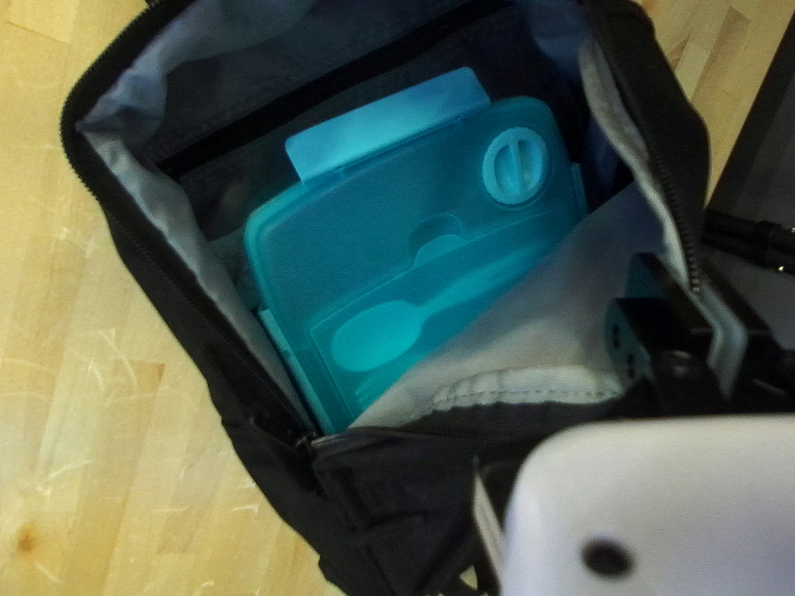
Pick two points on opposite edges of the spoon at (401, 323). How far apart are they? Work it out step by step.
Physical size ≈ 12.4 cm
Opposite edges: (333, 358), (526, 261)
Size in the image = √((526 - 333)² + (358 - 261)²) = 216 px
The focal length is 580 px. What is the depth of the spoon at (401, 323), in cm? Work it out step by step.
Distance from the camera = focal length · physical size / size in the image = 580 · 12.4 / 216 = 33.3 cm
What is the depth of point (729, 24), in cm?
47.7
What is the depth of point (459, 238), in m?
0.318
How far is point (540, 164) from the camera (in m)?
0.322
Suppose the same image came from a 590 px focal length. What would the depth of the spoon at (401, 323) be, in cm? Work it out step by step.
Distance from the camera = focal length · physical size / size in the image = 590 · 12.4 / 216 = 33.9 cm
